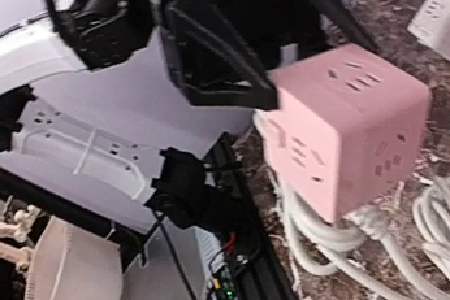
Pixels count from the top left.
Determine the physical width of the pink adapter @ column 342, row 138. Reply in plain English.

The pink adapter @ column 342, row 138 is roughly 87 mm across.

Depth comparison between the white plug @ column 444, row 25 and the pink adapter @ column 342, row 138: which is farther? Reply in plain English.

Of the white plug @ column 444, row 25 and the pink adapter @ column 342, row 138, the one with the larger depth is the white plug.

